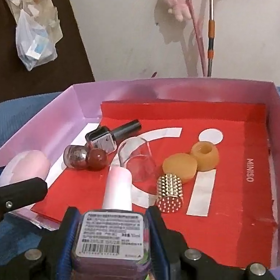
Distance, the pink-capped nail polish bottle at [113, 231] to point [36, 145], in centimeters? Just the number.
24.8
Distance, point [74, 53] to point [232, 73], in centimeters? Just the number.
101.2
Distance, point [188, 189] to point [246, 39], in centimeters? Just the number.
121.7
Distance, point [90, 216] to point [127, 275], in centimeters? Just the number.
3.4
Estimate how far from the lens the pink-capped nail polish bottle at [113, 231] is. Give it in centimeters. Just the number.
9.6
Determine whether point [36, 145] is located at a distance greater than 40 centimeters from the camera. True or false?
false
